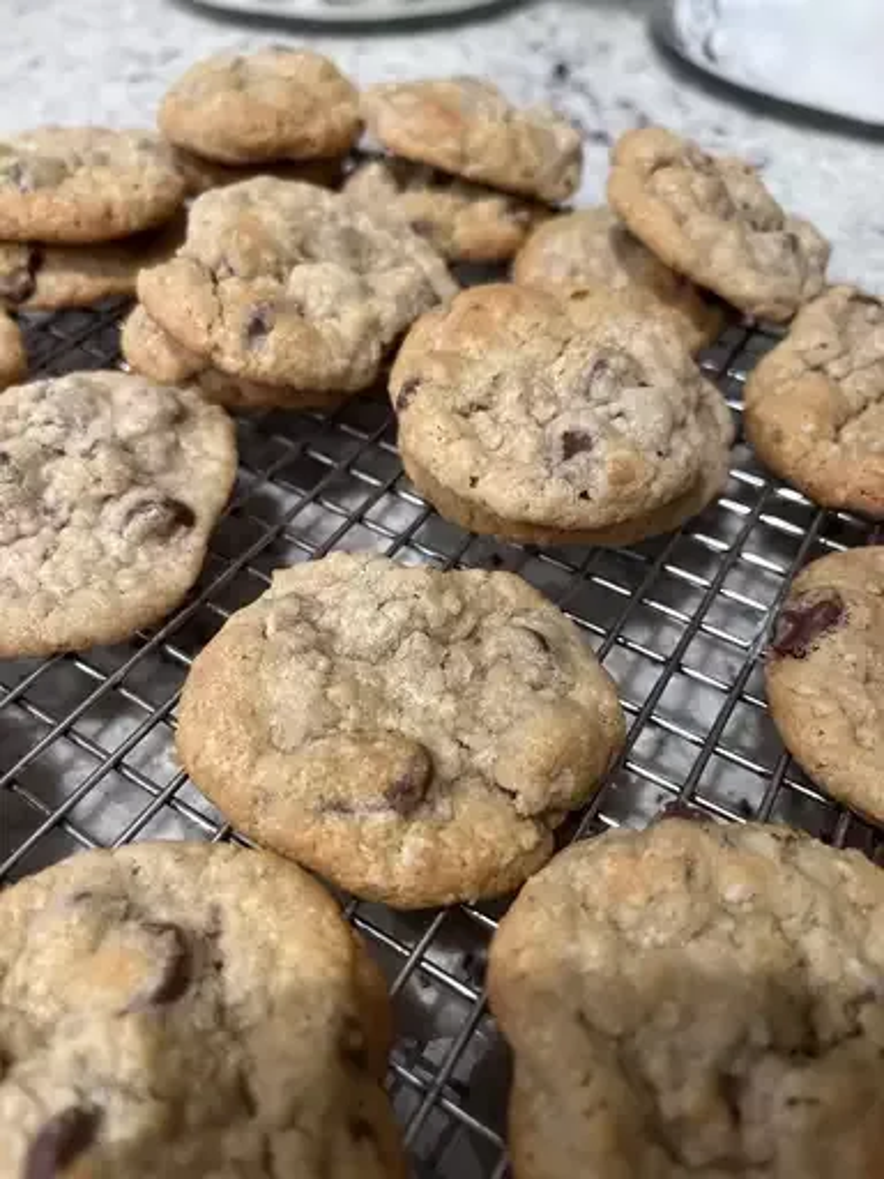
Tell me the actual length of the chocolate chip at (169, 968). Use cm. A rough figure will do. 1 cm
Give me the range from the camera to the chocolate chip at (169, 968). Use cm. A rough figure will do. 24 cm
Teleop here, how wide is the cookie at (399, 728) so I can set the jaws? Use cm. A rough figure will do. 7 cm
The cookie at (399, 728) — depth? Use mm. 272 mm
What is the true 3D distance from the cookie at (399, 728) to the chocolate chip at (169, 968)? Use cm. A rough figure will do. 6 cm
